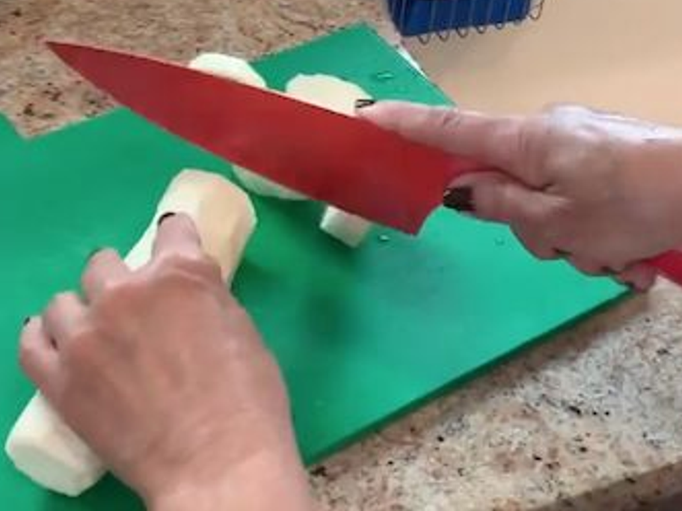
How wide should I open the fingers to get around the red knife blade at column 279, row 137? A rough figure will do.
Answer: 4 cm
please estimate depth for the red knife blade at column 279, row 137
[A] 109 cm [B] 61 cm
Answer: [A]
Let me know the length of the red knife blade at column 279, row 137.
[A] 20 cm [B] 34 cm
Answer: [A]
